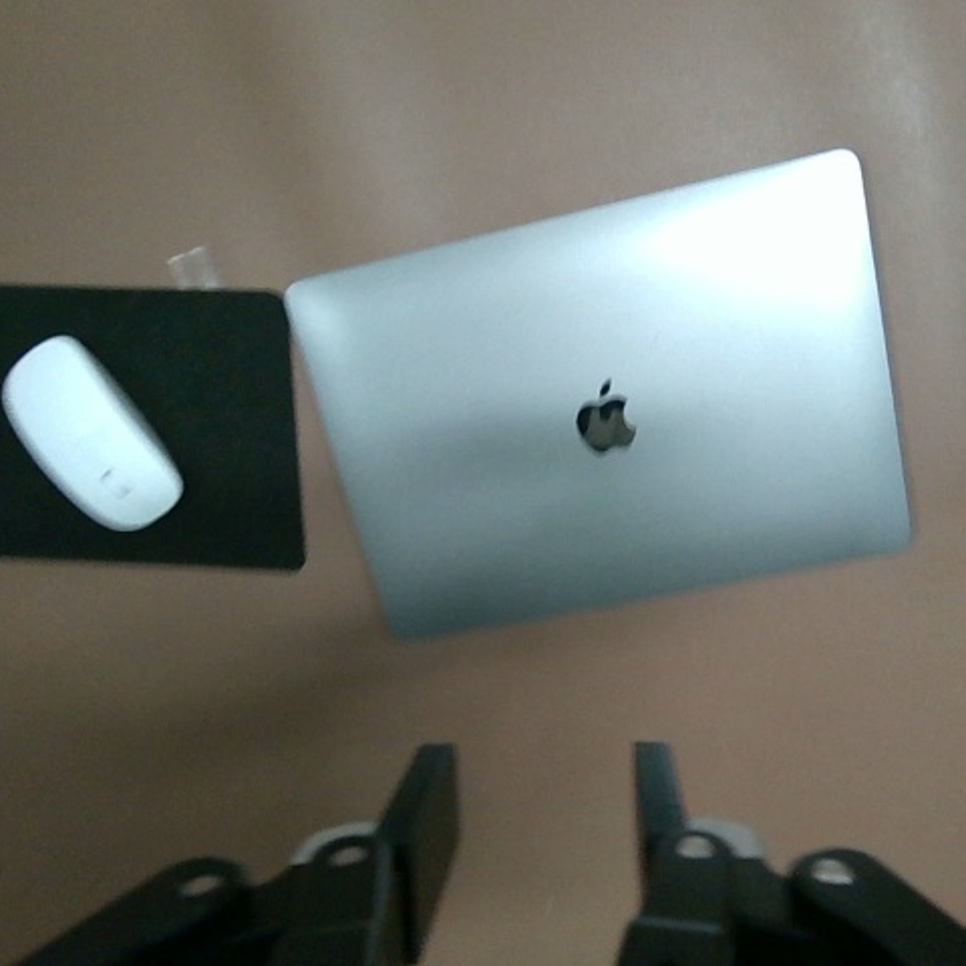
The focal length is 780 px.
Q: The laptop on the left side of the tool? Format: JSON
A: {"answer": false}
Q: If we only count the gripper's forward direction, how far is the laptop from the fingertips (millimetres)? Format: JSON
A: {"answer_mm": 263}
